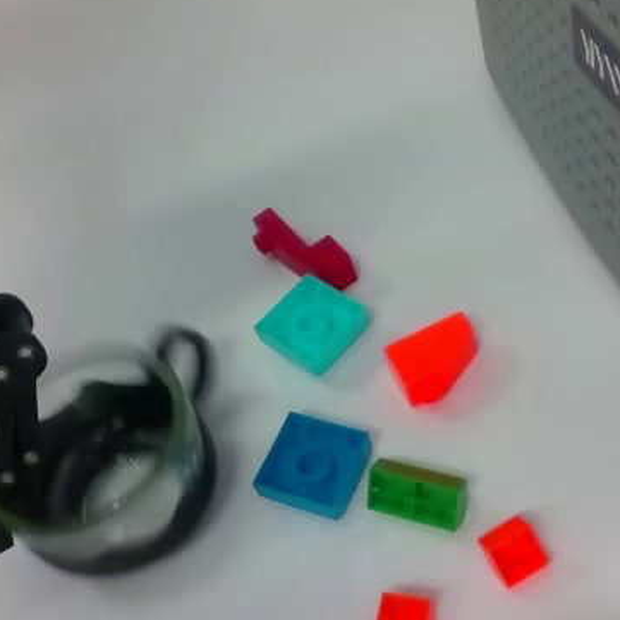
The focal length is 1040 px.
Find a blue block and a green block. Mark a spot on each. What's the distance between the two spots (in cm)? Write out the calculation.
Blue block: pixel (313, 469), depth ≈ 35.7 cm
Green block: pixel (419, 495), depth ≈ 34.1 cm
Offset in the image plane ≈ 3.5 cm
Depth offset = 35.7 − 34.1 = 1.6 cm
Distance = √(offset in the image plane² + depth offset²) = √(3.5² + 1.6²) = 3.8 cm
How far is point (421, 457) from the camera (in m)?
0.36
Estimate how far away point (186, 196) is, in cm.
46.8
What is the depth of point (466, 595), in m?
0.33
